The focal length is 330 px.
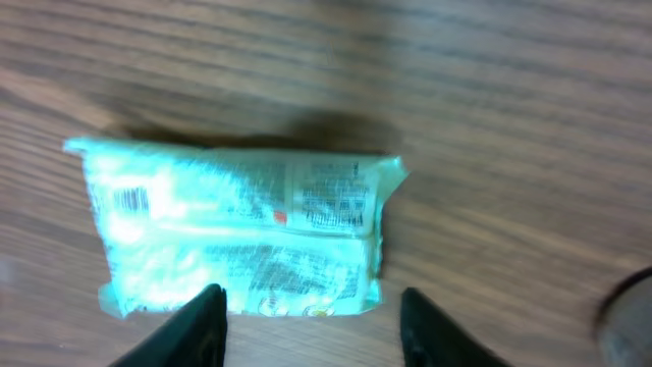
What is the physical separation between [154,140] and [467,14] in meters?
0.133

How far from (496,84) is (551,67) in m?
0.019

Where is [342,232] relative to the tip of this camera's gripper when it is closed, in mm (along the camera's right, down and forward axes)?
(7, -17, 24)

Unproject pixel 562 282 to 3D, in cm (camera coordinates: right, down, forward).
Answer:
(11.1, 4.7, 15.2)

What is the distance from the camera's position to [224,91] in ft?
0.434

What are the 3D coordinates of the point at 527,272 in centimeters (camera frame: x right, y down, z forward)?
(9.4, 4.2, 15.1)

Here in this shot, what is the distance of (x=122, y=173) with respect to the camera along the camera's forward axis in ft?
0.388

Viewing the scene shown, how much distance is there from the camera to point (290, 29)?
121 mm

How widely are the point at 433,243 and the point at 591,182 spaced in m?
0.067

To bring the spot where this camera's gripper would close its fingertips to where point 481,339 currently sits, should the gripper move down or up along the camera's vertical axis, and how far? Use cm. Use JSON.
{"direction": "down", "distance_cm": 4.7}

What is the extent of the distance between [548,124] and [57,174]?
0.704 ft

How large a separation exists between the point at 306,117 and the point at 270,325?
0.115 meters

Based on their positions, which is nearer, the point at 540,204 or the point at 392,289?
the point at 540,204

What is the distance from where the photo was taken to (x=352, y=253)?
12.2 cm

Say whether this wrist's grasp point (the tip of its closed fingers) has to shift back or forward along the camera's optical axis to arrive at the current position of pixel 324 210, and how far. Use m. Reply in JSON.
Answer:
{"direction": "forward", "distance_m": 0.022}

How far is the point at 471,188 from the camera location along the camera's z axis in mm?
138

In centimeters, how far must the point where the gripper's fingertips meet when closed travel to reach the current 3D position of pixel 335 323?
8.9

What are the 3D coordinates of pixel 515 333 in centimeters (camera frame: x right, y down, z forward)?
(9.8, 7.7, 16.6)

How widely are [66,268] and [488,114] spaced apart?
220mm

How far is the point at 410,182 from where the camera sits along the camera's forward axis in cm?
14.0

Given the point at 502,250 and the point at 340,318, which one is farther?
the point at 340,318

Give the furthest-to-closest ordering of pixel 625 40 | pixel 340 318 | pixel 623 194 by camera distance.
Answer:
1. pixel 340 318
2. pixel 623 194
3. pixel 625 40

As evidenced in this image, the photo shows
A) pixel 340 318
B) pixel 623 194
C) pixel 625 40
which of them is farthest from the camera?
pixel 340 318

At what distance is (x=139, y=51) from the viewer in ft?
0.424

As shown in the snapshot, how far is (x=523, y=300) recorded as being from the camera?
0.516ft

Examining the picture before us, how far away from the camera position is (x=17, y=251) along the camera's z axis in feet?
0.575
